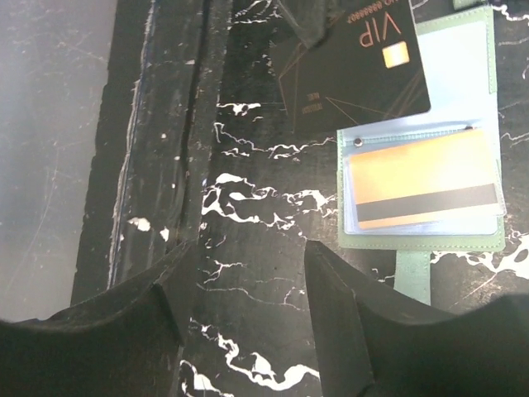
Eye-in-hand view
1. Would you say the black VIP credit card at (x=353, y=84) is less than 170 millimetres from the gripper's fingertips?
yep
